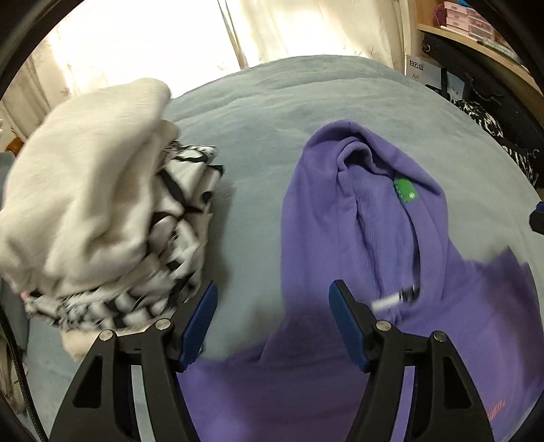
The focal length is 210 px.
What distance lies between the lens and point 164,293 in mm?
145

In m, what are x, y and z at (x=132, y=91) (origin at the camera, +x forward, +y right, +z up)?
(0.185, -0.182, 0.183)

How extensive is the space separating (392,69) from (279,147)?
69.2 cm

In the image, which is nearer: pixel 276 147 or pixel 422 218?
pixel 422 218

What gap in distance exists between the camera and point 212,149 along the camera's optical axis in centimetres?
26.5

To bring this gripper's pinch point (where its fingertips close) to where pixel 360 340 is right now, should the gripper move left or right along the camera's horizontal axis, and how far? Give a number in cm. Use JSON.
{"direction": "right", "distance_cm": 3.4}

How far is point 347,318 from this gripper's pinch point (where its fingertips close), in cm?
5.9

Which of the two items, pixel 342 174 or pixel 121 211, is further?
pixel 342 174

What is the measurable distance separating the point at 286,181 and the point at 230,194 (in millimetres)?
91

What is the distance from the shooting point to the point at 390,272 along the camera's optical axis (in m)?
0.204

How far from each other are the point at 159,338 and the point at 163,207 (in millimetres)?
145

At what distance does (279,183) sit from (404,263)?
21.1 cm

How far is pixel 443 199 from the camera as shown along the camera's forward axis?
0.209 m

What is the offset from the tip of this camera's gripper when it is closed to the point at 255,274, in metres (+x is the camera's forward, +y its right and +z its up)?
(0.121, -0.019, -0.018)

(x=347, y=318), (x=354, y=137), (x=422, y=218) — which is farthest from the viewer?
(x=354, y=137)

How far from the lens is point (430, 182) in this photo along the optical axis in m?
0.220

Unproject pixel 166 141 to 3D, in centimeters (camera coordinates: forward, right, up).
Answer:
(22.4, -13.1, 11.3)

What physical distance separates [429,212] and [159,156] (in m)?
0.328

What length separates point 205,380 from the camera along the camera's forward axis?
0.171 metres

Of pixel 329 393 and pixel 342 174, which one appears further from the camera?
pixel 342 174

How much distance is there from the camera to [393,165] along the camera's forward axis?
24.9 centimetres

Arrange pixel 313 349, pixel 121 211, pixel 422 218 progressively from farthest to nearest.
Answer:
pixel 422 218
pixel 313 349
pixel 121 211

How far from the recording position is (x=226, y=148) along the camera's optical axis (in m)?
0.395

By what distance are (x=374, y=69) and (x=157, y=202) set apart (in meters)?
0.837

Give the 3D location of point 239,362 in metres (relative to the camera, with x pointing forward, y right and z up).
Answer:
(0.187, -0.033, -0.137)

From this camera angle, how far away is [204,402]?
6.08 inches

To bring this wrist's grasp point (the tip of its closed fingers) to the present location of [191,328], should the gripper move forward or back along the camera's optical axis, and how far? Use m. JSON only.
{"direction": "back", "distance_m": 0.059}
